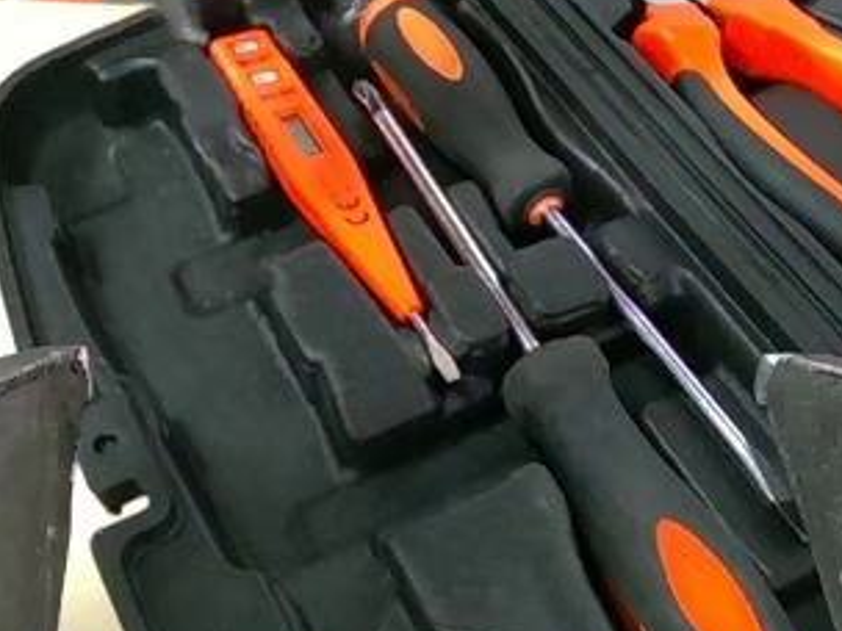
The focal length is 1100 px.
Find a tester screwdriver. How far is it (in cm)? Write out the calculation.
Location: (314, 159)
Edges: (309, 224), (372, 190)
Apparent span = sqrt((372 - 309)**2 + (224 - 190)**2) = 72 px
True span ~ 1.7 cm
Depth = focal length * true span / apparent span = 1100 * 1.7 / 72 = 26.0 cm
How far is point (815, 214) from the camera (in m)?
0.230
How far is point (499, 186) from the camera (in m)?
0.253
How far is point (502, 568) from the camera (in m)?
0.199
